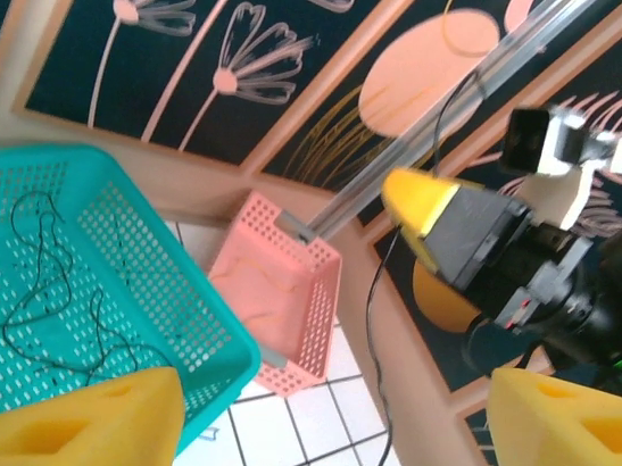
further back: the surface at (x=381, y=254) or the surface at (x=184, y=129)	The surface at (x=381, y=254).
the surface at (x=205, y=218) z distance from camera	31 inches.
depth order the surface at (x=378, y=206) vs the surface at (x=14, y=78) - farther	The surface at (x=378, y=206).
